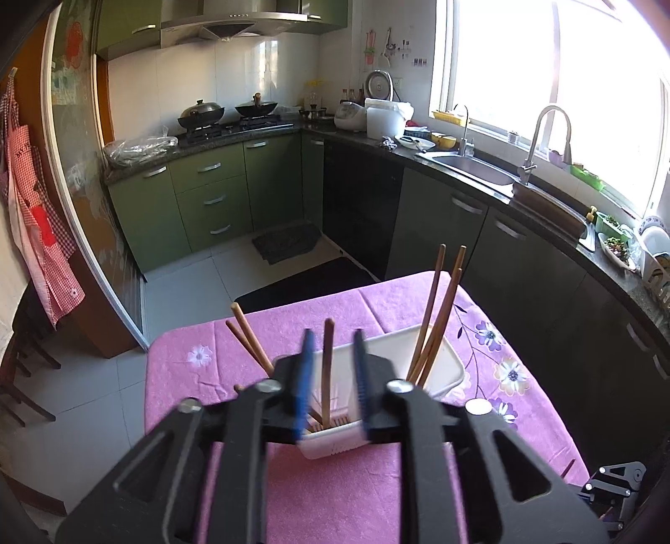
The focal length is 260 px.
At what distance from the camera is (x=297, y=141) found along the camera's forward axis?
1538mm

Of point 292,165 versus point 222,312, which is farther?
point 292,165

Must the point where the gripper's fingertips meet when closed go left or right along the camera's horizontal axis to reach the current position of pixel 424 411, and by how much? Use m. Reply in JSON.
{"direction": "right", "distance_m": 0.028}

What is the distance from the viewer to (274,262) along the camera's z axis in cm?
167.4

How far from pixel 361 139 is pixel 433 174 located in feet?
1.62

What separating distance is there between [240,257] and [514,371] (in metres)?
1.69

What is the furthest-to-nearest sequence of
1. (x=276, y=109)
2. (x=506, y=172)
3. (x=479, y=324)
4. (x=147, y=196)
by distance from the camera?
(x=276, y=109) > (x=147, y=196) > (x=506, y=172) > (x=479, y=324)

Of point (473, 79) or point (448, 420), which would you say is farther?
point (473, 79)

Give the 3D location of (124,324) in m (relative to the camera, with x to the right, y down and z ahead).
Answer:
(-0.982, 0.235, 0.914)

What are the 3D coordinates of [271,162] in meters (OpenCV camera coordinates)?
(-0.395, -0.730, 1.534)

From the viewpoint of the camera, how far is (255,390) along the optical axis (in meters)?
0.08

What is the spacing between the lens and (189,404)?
0.219 ft

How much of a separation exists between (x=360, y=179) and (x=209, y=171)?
0.90 m

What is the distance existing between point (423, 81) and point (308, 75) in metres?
1.09

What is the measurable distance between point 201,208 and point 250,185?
35.6 cm

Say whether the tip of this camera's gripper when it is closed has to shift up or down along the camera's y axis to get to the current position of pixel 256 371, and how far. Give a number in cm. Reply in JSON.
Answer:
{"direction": "down", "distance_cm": 10.3}

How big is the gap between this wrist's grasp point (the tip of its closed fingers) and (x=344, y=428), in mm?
69

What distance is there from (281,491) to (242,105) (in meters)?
1.93

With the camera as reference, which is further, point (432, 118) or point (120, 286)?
point (432, 118)

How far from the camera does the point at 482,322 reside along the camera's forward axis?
0.41m

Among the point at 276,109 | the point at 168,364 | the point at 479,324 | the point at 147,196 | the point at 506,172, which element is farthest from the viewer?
the point at 276,109

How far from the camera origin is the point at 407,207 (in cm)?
105.2

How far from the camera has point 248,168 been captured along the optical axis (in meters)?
1.47

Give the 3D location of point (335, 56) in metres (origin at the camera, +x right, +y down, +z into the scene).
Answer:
(0.030, -1.743, 1.505)

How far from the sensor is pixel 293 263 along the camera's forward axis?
1.67 m

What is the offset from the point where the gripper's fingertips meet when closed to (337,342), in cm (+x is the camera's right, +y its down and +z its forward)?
(0.8, 6.8, 25.2)

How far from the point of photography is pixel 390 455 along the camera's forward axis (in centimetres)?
25.1
